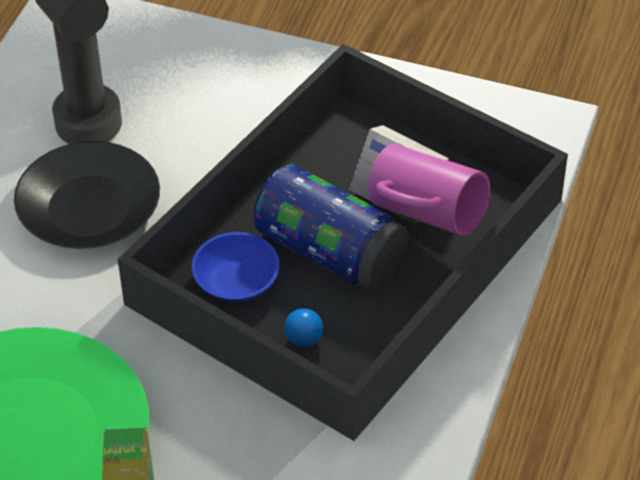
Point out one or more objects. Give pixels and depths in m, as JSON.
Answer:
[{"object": "ball", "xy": [303, 328], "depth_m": 1.853}, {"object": "mug", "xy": [429, 189], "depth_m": 1.870}]

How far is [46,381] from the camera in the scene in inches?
73.00

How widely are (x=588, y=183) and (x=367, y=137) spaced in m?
1.223

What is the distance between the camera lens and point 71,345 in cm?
186.9

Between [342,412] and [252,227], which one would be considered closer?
[342,412]

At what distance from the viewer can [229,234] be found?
1.950 metres

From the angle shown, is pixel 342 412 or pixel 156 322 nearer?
pixel 342 412

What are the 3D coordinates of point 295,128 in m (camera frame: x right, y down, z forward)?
(-0.028, -0.126, 2.053)

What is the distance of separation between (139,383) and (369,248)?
274 millimetres

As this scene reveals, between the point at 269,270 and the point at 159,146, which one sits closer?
the point at 269,270

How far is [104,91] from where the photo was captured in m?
2.087

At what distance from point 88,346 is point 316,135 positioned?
393mm

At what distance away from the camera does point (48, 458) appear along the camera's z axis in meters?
1.792

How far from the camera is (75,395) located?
1842mm

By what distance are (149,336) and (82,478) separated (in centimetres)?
18.9

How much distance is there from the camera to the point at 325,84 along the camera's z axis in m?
2.066

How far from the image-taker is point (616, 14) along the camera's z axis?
341.7 centimetres

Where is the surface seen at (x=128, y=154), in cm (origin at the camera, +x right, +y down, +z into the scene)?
(-21.6, -9.6, 203.9)
